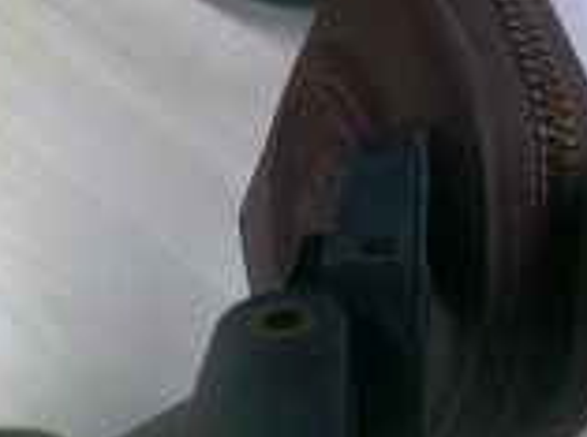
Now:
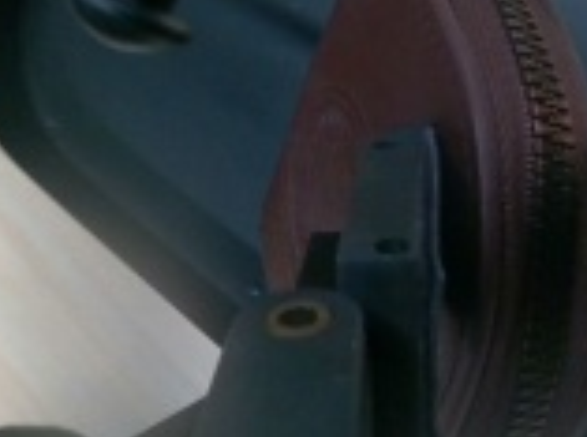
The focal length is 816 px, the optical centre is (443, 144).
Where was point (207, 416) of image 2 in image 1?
on the gripper
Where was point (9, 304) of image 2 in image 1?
out of view
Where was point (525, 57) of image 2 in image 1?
moved
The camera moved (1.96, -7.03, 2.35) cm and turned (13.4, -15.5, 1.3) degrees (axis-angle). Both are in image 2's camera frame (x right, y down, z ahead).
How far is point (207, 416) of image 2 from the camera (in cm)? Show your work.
Same point in image 1: it moves with the camera, so can't triangulate
Estimated depth ≈ 6.0 cm
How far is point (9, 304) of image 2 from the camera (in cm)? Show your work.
Same point in image 1: out of view, so can't triangulate
Estimated depth ≈ 29.4 cm
